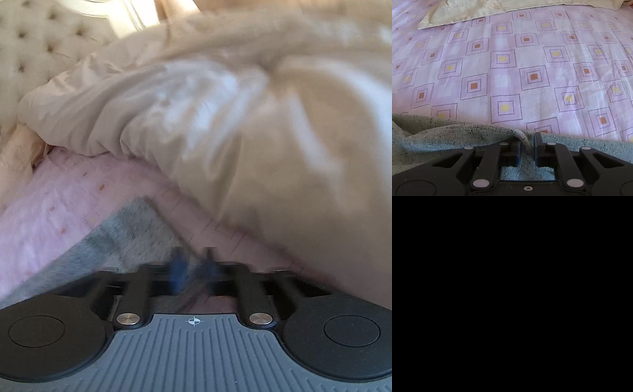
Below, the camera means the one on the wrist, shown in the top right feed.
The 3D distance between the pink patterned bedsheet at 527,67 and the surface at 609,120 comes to 5.4 in.
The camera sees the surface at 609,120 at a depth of 7.1 in.
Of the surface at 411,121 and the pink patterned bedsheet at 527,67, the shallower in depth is the surface at 411,121.
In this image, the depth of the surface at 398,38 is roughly 11.4 in.
